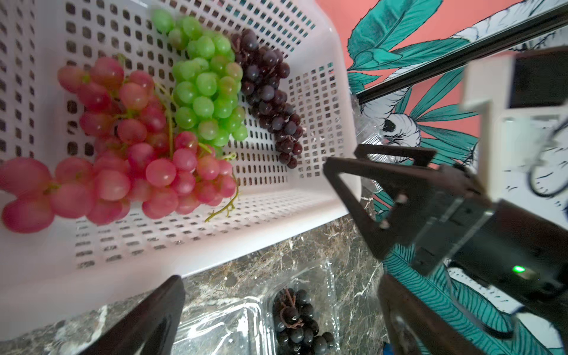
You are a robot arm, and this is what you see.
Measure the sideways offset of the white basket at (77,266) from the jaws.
90 mm left
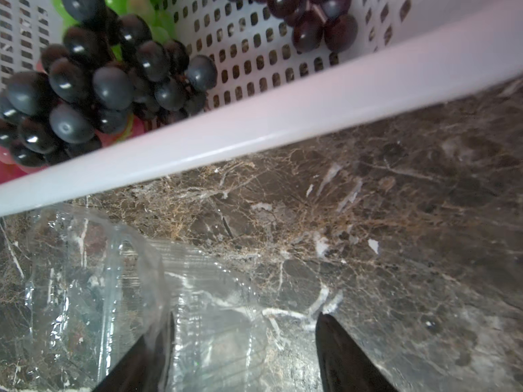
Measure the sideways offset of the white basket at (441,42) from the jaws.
38 mm right
